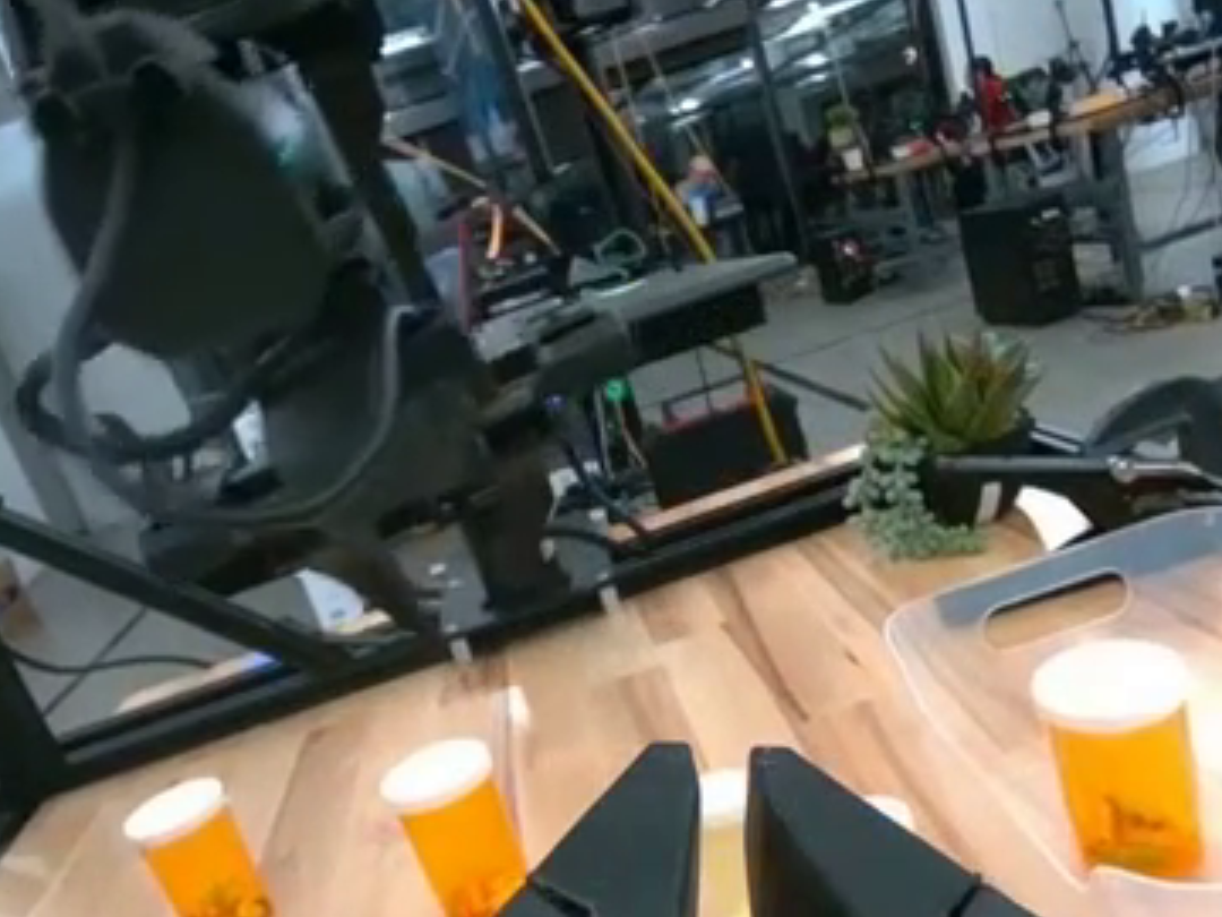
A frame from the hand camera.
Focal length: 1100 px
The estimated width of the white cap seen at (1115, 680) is 48 millimeters.
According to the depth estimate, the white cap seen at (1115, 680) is 348 millimeters from the camera.
